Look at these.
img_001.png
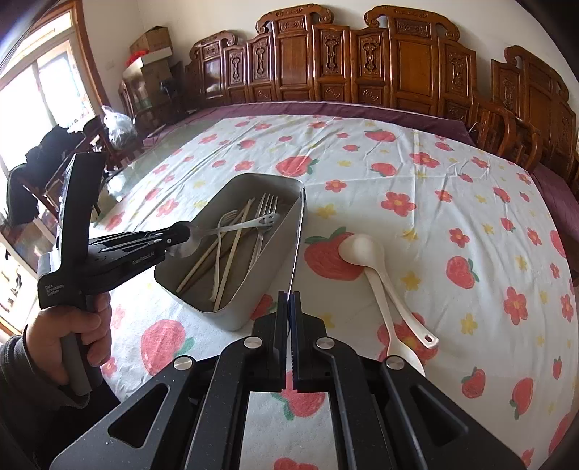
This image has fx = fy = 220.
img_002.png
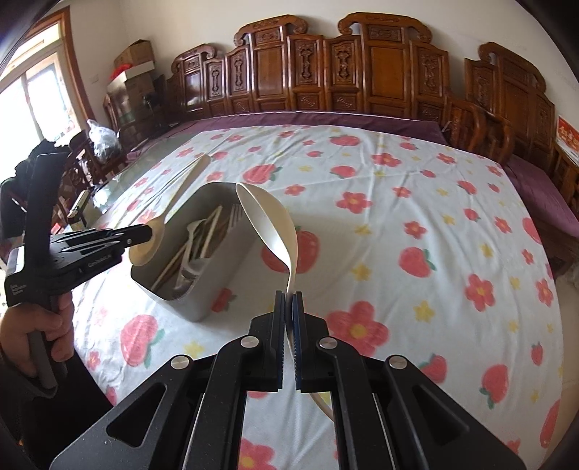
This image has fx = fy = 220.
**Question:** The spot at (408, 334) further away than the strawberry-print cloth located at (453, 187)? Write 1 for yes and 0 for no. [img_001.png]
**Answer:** 0

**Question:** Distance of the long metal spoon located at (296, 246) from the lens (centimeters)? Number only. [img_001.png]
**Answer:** 28.6

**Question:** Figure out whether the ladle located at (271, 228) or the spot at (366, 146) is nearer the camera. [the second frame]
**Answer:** ladle located at (271, 228)

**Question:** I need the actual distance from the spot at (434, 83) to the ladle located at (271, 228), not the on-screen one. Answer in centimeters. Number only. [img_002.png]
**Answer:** 128.3

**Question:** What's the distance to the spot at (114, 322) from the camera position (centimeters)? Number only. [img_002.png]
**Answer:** 25.3

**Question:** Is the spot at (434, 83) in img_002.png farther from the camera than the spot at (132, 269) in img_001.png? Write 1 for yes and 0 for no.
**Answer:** 1

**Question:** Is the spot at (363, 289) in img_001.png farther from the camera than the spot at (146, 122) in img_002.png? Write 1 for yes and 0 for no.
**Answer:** 0

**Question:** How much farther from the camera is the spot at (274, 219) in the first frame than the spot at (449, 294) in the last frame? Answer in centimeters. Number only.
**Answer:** 9.6

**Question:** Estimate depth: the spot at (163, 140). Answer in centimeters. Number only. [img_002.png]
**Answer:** 87.6

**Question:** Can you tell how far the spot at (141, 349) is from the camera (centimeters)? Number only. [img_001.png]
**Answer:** 22.0

